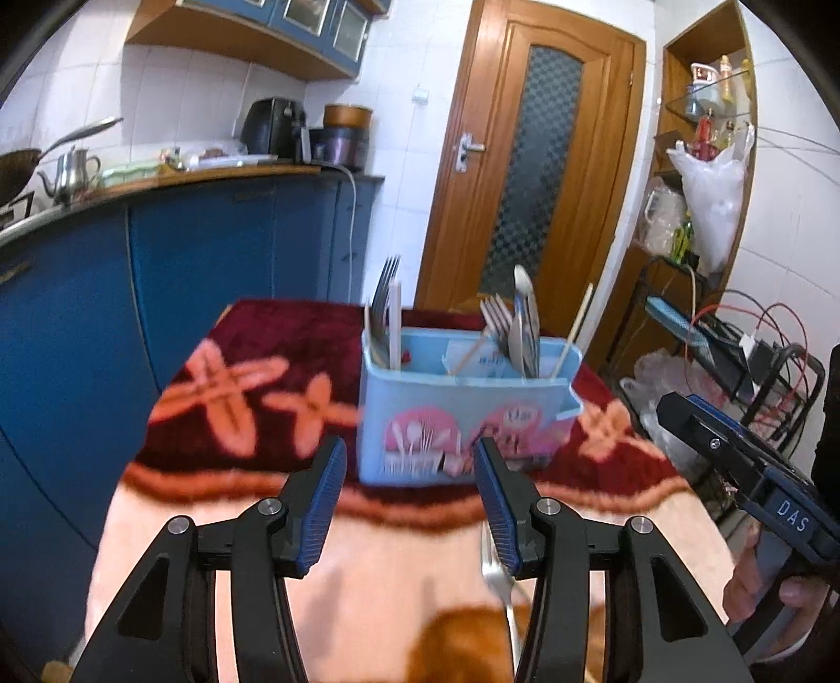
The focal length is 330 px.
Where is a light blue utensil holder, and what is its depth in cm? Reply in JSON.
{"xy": [424, 418], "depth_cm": 21.0}
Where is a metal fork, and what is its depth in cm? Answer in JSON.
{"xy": [500, 582], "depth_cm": 18.0}
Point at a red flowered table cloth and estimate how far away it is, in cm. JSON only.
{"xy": [246, 411], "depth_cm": 27.3}
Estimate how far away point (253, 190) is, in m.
0.662
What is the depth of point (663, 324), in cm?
46.0
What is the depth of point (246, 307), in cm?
43.8
